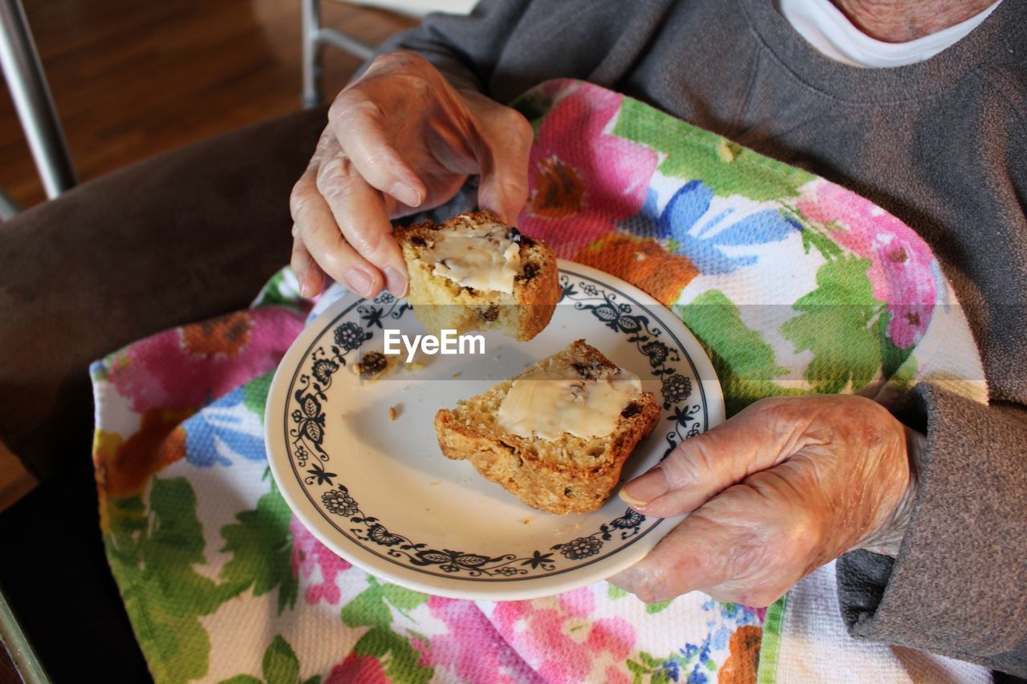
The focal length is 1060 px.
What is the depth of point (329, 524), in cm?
38.0
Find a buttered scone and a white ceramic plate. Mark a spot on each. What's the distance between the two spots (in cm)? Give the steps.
Buttered scone: pixel (553, 431), depth ≈ 39.2 cm
White ceramic plate: pixel (440, 495), depth ≈ 40.8 cm
Difference across the image ≈ 5.0 cm
Depth difference = 40.8 − 39.2 = 1.6 cm
Straight-line distance = √(difference across the image² + depth difference²) = √(5.0² + 1.6²) = 5.2 cm
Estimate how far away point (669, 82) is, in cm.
47.8
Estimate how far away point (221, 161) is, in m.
0.516
